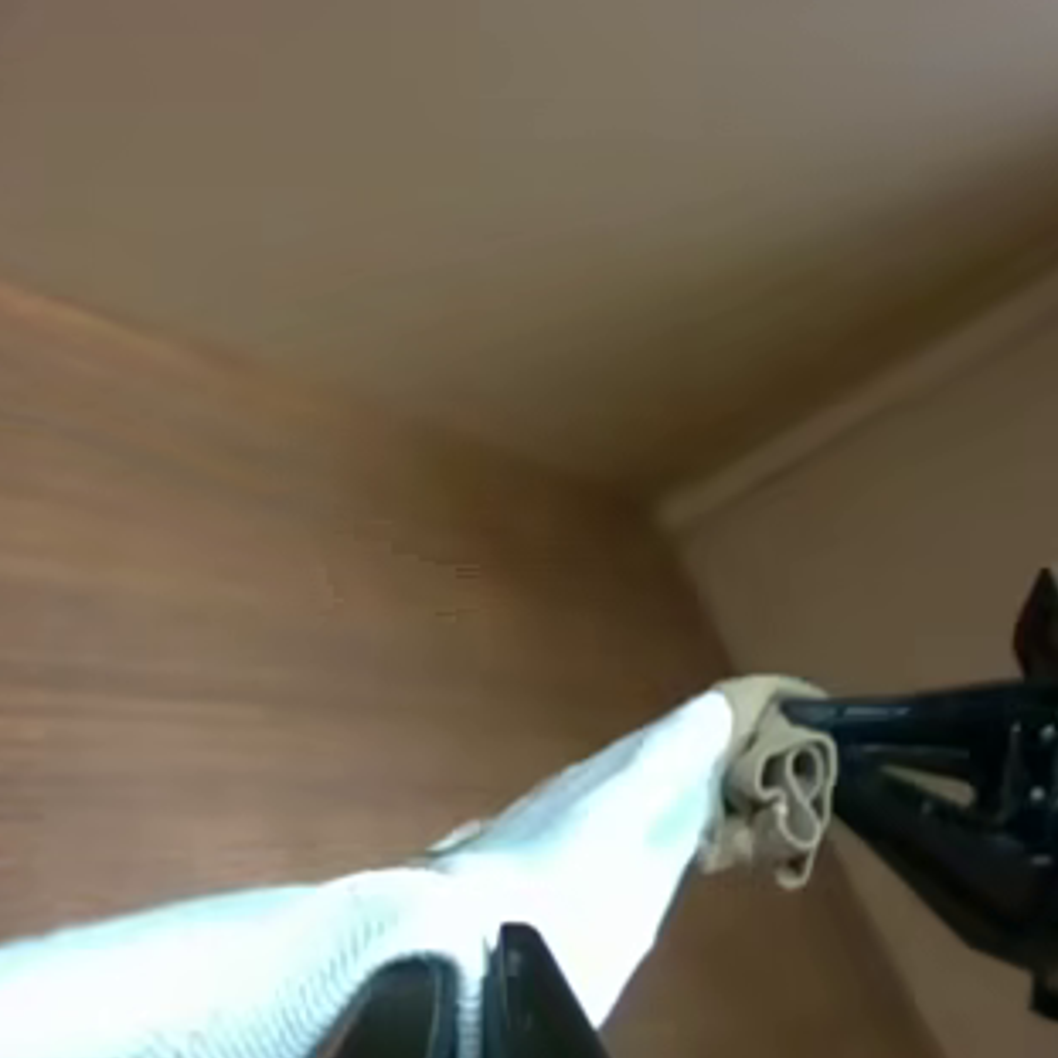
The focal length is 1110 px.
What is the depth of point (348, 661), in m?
0.571
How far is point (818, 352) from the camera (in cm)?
86.4
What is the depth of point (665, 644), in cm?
88.1
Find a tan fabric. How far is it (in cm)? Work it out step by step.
Pixel: (777, 780)
Edges: (761, 866), (784, 677)
Size in the image = √((784 − 761)² + (866 − 677)²) = 190 px
Real size ≈ 5.6 cm
Distance from the camera = focal length × real size ÷ size in the image = 1110 × 5.6 ÷ 190 = 32.7 cm
